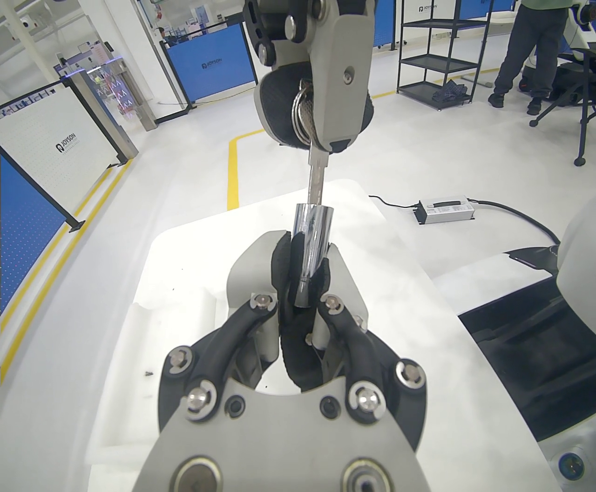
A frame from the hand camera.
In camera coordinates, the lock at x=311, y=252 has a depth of 10.5 cm.
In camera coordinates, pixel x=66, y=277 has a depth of 167.8 cm.
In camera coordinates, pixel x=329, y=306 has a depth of 8.8 cm.
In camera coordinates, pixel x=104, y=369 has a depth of 107.2 cm.
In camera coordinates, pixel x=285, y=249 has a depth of 10.8 cm.
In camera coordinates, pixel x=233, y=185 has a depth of 202.8 cm.
